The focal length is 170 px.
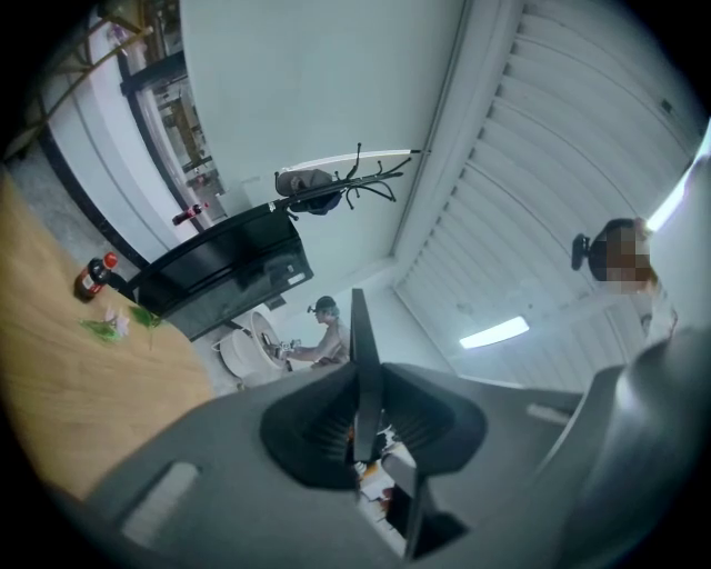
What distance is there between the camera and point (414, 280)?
3.163m

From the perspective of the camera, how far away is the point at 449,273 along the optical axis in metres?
2.357

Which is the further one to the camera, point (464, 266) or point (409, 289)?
point (409, 289)

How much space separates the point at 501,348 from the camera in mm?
1923

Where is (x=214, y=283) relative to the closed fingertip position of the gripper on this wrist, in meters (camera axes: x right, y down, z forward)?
(-0.702, -0.042, 0.522)

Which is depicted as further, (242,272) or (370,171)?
(370,171)

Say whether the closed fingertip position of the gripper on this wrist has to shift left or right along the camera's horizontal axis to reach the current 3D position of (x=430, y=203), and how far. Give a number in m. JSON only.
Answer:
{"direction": "right", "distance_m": 0.791}

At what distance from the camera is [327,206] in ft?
2.550

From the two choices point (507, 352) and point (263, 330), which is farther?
point (507, 352)

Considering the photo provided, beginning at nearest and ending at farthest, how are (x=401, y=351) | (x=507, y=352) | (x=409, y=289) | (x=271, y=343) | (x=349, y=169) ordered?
(x=349, y=169) → (x=271, y=343) → (x=507, y=352) → (x=401, y=351) → (x=409, y=289)

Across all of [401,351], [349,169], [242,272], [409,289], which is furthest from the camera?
[409,289]

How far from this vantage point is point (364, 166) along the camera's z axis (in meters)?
1.262

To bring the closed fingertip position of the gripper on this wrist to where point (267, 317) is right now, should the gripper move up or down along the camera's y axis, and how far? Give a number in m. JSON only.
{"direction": "down", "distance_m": 0.419}

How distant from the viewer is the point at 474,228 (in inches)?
66.47

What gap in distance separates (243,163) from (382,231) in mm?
1750

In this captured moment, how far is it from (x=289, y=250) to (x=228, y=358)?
3.666 ft

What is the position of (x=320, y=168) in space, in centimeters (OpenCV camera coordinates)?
(-31.5, -84.5, 108.2)

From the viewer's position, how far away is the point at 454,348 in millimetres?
2887

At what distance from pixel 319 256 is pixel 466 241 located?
1.813 m

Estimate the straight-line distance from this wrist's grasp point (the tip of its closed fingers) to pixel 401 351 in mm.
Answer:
3223

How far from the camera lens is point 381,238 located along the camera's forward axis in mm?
2324

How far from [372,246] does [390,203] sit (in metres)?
0.683

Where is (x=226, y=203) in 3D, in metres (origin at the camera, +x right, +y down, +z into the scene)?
(-0.914, -0.520, 0.871)

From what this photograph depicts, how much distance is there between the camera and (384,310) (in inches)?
131.90

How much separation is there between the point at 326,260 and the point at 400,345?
7.066 feet

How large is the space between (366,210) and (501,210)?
1.419 metres

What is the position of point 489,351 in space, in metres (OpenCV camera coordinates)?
(2.001, 1.114, 2.150)
